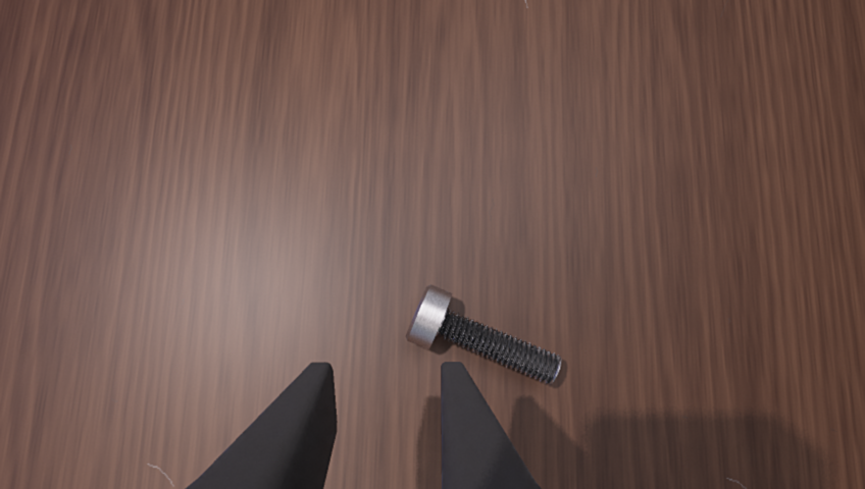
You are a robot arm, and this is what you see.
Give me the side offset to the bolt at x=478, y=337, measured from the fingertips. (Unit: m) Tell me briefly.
The left/right gap between the gripper fingers and the bolt at x=478, y=337 measures 0.023 m right.

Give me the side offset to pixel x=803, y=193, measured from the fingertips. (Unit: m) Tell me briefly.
The left/right gap between the gripper fingers and pixel x=803, y=193 measures 0.140 m right.

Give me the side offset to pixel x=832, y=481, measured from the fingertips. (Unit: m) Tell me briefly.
The left/right gap between the gripper fingers and pixel x=832, y=481 measures 0.137 m right.

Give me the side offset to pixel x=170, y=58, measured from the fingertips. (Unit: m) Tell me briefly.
The left/right gap between the gripper fingers and pixel x=170, y=58 measures 0.084 m left.

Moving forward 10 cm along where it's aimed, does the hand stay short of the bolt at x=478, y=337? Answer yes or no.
no

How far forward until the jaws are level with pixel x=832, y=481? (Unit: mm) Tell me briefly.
The approach depth from the fingertips to pixel x=832, y=481 is about 46 mm.

